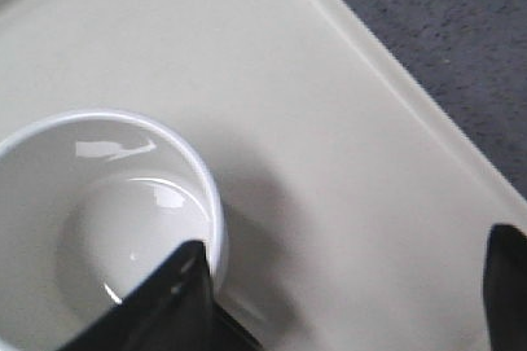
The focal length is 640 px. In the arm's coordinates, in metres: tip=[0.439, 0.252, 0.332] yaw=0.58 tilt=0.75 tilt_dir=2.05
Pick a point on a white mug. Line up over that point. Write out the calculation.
White mug: at (83, 200)
Going straight down, the gripper lands at: (320, 334)
Error right in the image ~ -0.111 m
Error up in the image ~ 0.059 m
Image right, in the arm's axes = (cos(yaw), sin(yaw)) = (cos(0.58), sin(0.58)) = (0.836, 0.548)
Image up, in the arm's axes = (-sin(yaw), cos(yaw)) = (-0.548, 0.836)
Move = error right * image right + error up * image up = -0.111 * (0.836, 0.548) + 0.059 * (-0.548, 0.836) = (-0.125, -0.012) m
Target = tip + move = (0.439, 0.252) + (-0.125, -0.012) = (0.314, 0.240) m
Length of the move = sqrt((-0.125)**2 + (-0.012)**2) = 0.126 m
Lined up already (within 0.02 m)? 0.126 >= 0.02, so no
